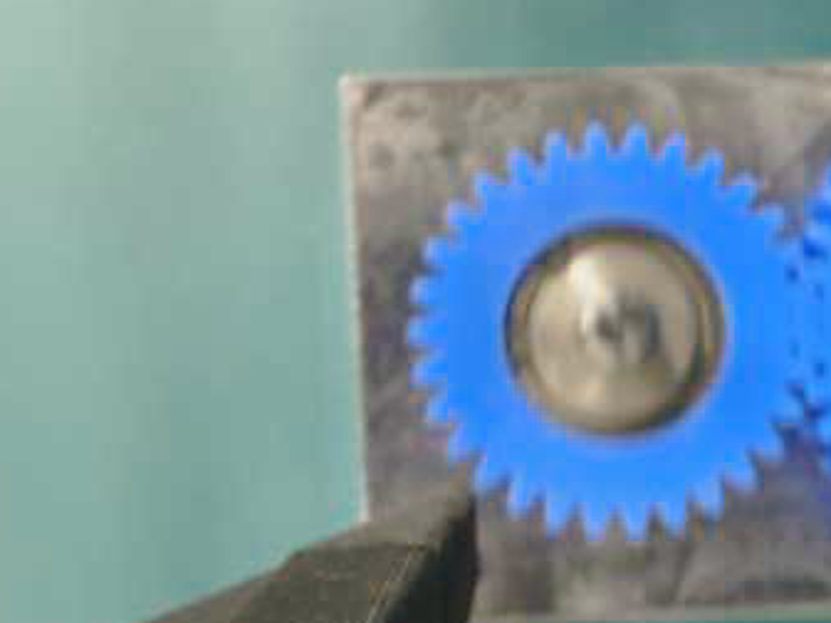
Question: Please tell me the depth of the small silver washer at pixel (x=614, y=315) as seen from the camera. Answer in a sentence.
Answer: The estimated depth of the small silver washer at pixel (x=614, y=315) from the camera is 23.9 cm.

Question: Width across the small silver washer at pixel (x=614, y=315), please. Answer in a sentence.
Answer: Edge to edge, the small silver washer at pixel (x=614, y=315) spans 3.4 cm.

